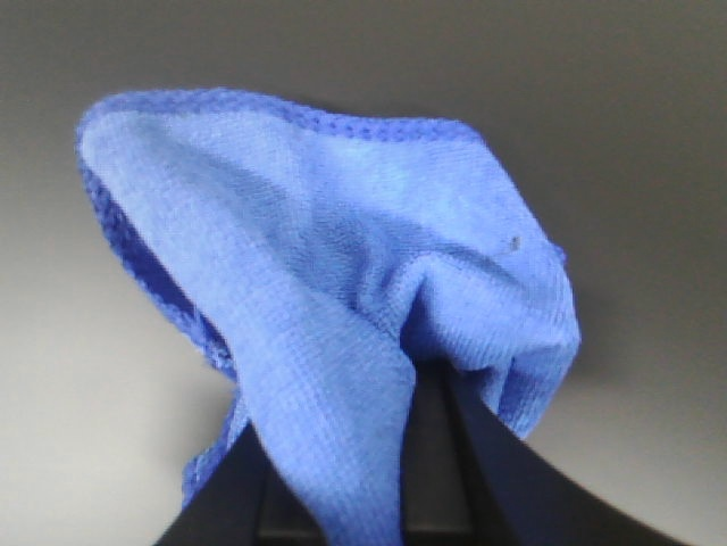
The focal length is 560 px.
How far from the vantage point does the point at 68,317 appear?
15.0 centimetres

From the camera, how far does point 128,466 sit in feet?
0.48

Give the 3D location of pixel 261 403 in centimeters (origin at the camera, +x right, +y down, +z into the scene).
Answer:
(-1.5, 2.3, 8.6)

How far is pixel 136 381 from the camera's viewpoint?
14.9cm

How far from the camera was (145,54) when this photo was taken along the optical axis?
0.516 ft

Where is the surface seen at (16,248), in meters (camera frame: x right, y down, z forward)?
(-0.093, -0.001, 0.152)

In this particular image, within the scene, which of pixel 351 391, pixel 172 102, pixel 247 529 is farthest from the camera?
pixel 172 102

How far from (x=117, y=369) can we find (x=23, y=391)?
0.03 metres

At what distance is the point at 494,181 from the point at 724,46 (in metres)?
0.09

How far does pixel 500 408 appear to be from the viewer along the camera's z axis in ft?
0.43

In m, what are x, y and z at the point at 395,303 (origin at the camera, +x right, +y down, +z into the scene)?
(0.007, 0.010, 0.114)

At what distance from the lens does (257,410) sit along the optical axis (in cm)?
8.6

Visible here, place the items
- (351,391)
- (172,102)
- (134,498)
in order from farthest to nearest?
(134,498) → (172,102) → (351,391)

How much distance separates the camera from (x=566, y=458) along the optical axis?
15.0 centimetres

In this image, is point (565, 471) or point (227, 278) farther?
point (565, 471)

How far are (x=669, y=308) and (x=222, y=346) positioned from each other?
0.389 feet

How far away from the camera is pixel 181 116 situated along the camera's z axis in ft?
0.41

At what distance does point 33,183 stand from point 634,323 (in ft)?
0.55

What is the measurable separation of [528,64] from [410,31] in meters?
0.04

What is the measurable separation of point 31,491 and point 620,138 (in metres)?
0.18

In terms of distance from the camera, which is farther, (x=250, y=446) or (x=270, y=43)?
(x=270, y=43)

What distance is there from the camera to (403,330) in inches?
4.61

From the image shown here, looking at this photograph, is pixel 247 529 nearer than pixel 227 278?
Yes
